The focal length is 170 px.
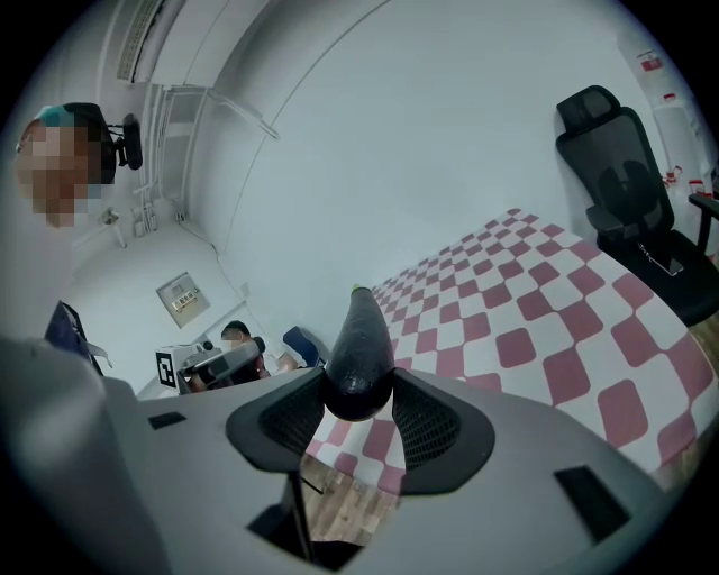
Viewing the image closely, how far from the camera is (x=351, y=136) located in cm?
65.9

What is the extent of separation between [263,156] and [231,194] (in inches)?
19.82

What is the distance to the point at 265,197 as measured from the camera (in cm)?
100.8

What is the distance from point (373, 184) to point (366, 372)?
86.5 centimetres

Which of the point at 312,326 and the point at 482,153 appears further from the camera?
the point at 312,326

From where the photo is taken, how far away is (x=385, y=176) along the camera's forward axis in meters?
0.73

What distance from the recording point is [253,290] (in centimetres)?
166.2

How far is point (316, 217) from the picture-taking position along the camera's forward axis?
3.193 feet

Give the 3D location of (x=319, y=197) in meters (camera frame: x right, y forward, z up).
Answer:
(-0.232, 0.894, 0.496)

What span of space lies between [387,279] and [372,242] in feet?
0.83

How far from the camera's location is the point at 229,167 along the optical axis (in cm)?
96.3

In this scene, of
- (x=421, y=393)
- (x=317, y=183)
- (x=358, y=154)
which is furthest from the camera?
(x=317, y=183)

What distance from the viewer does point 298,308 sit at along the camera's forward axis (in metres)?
1.52

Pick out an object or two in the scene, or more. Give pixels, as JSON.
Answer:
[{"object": "eggplant", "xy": [360, 343]}]

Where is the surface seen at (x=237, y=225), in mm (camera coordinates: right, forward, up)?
(-1066, 1244, 510)

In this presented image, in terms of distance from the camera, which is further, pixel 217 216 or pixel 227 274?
pixel 227 274

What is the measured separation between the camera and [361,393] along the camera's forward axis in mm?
95

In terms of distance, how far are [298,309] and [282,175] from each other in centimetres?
112.2
